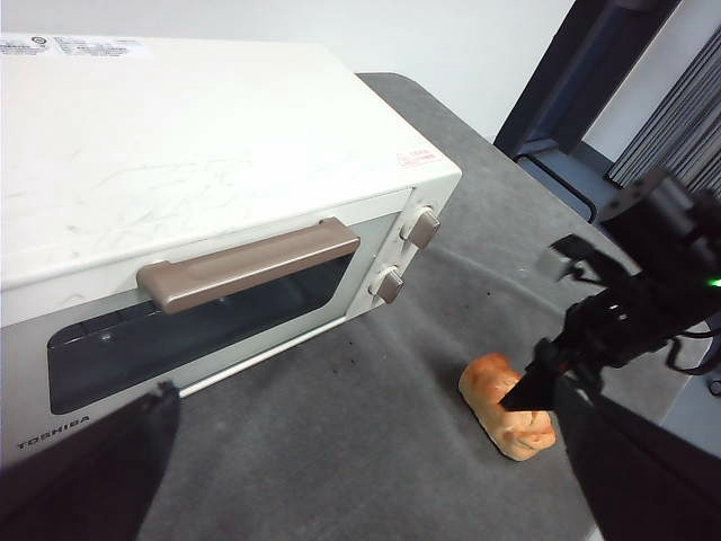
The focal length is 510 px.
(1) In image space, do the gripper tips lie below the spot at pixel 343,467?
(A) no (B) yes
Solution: A
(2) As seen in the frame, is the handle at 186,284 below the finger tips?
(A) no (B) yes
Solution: A
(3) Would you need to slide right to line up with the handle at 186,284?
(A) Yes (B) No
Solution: B
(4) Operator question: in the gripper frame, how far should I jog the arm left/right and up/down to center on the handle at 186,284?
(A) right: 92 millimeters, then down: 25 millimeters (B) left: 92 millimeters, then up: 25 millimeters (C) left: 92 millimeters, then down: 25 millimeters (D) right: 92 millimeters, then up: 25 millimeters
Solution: C
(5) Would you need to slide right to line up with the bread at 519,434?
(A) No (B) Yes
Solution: B
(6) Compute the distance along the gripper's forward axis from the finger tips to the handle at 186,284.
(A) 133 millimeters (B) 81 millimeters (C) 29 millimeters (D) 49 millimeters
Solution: A
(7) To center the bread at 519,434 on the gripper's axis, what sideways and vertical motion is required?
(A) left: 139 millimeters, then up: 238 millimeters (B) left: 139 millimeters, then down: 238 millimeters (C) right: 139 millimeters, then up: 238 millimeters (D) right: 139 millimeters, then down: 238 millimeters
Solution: D
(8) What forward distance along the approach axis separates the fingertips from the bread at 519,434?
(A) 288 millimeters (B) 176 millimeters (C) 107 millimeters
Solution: A
